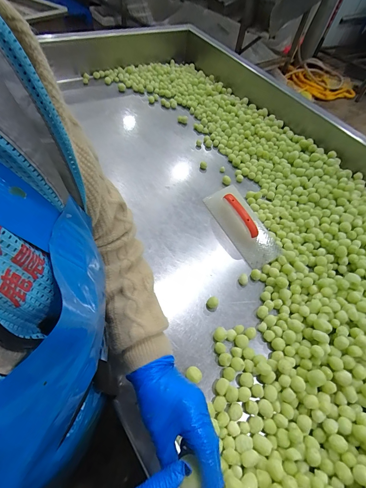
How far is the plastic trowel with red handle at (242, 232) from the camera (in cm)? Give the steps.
Opposite edges: (217, 191), (268, 263)
Actual size: about 26.4 cm
Size in pixels = sqrt((268 - 217)^2 + (263 - 191)^2) = 88 px
Focal length: about 250 px
Depth = focal length * actual size / size in pixels = 250 * 26.4 / 88 = 75.0 cm
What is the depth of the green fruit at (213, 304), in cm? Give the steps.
Opposite edges: (212, 296), (212, 311)
Actual size: about 3.8 cm
Size in pixels = 311 - 296 = 15 px
Depth = focal length * actual size / size in pixels = 250 * 3.8 / 15 = 63.3 cm
